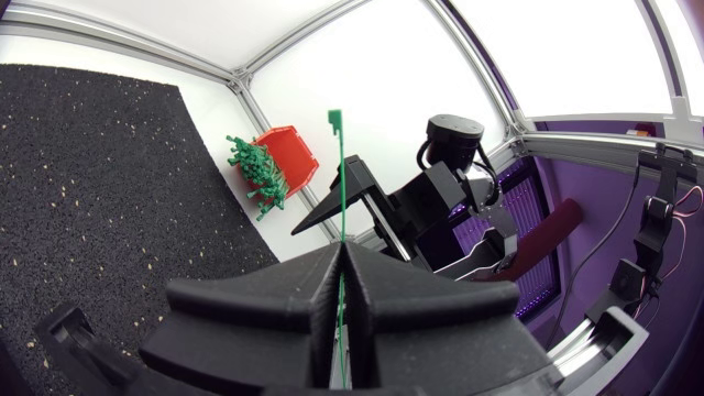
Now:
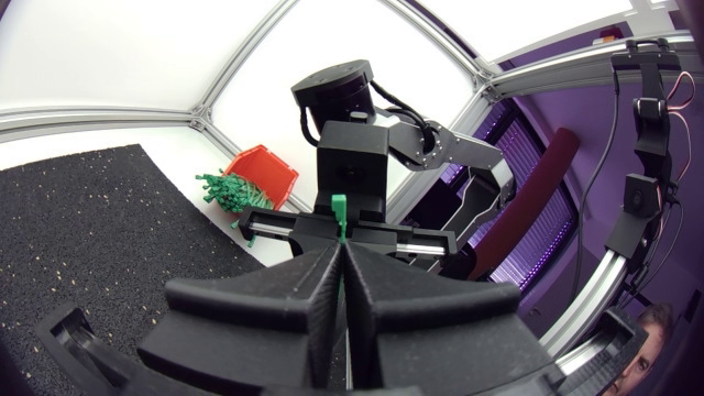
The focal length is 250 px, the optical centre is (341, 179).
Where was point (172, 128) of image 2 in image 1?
[210, 81]
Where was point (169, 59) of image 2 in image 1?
[231, 16]
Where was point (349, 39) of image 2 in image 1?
[404, 53]
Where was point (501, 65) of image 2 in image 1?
[536, 124]
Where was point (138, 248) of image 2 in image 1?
[152, 188]
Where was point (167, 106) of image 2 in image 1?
[213, 59]
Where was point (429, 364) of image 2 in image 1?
on the gripper
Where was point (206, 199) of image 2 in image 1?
[230, 162]
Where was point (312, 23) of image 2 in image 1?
[375, 27]
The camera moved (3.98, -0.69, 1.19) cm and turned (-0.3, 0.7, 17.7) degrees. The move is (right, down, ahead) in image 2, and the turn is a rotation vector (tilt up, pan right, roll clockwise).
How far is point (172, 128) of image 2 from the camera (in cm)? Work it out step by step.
In image 1: (210, 81)
Lens distortion: too large to triangulate
Estimated depth ≈ 61.8 cm
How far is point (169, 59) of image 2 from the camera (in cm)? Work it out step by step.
In image 1: (231, 16)
Lens distortion: too large to triangulate
Estimated depth ≈ 47.6 cm
